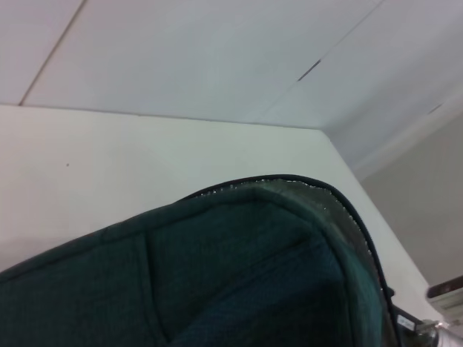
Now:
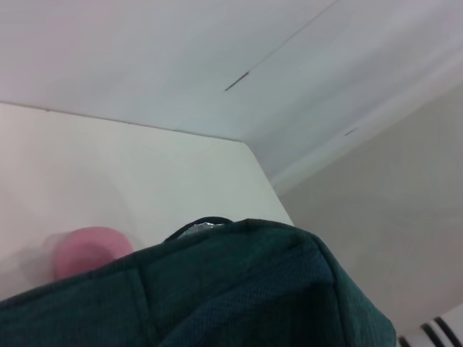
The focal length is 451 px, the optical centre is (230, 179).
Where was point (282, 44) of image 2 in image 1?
[351, 30]
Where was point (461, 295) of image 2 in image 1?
out of view
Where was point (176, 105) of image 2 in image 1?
[251, 100]
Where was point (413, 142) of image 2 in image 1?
out of view
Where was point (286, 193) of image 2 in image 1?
[370, 179]
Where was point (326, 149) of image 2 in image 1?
[409, 130]
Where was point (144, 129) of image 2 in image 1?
[223, 125]
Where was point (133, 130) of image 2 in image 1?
[213, 126]
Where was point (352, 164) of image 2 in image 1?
[440, 144]
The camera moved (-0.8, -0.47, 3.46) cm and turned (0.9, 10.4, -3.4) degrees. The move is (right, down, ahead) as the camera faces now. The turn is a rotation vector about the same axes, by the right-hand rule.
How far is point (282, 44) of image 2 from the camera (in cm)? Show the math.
Same point in image 1: (351, 30)
Lens distortion: small
Without the rotation = (351, 30) rotated by (-0.9, -10.4, 3.4) degrees = (274, 47)
Parallax in x = 274 − 282 = -8 px, too small to triangulate
Estimated depth ≈ 57.9 cm
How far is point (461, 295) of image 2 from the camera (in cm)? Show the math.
Same point in image 1: out of view, so can't triangulate
Estimated depth ≈ 134.6 cm
